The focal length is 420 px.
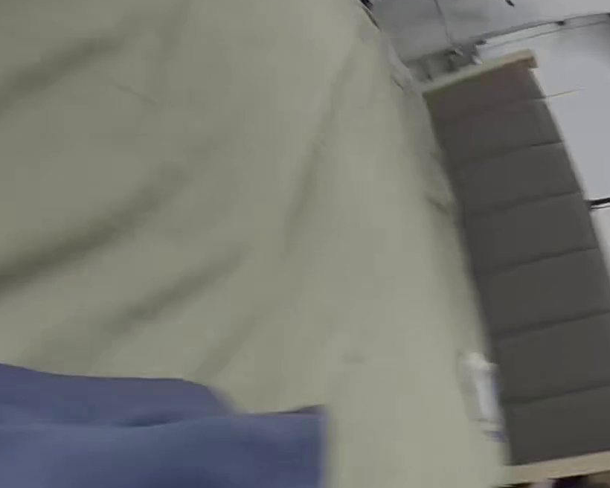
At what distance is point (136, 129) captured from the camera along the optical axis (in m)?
0.247

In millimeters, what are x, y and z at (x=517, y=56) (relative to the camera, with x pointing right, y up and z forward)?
(608, 624, 1152)

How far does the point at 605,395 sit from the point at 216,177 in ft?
3.019

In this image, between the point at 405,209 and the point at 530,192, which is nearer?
the point at 405,209

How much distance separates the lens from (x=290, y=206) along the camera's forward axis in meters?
0.368

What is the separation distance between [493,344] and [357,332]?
2.241ft

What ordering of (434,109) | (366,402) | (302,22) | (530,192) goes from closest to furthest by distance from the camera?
(366,402) < (302,22) < (530,192) < (434,109)

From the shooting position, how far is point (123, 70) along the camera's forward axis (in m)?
0.253

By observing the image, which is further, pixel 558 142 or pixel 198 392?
pixel 558 142

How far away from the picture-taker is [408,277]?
571mm

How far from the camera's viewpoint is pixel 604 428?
71.0 cm

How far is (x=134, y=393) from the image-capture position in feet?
0.581

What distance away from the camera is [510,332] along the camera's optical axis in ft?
2.985

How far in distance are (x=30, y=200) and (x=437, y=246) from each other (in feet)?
2.349

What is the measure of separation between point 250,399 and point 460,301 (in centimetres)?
64.6

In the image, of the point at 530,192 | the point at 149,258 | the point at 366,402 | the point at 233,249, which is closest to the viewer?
the point at 149,258

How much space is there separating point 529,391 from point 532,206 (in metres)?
0.468

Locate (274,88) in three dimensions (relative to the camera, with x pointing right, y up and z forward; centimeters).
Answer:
(-3.5, 16.1, 42.7)

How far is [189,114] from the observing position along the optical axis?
29.5cm

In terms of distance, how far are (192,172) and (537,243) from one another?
91.7 cm

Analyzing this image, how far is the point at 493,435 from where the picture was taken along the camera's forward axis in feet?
2.281

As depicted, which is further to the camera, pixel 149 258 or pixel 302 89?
pixel 302 89

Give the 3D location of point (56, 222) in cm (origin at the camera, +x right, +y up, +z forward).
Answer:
(-11.6, 1.7, 18.2)
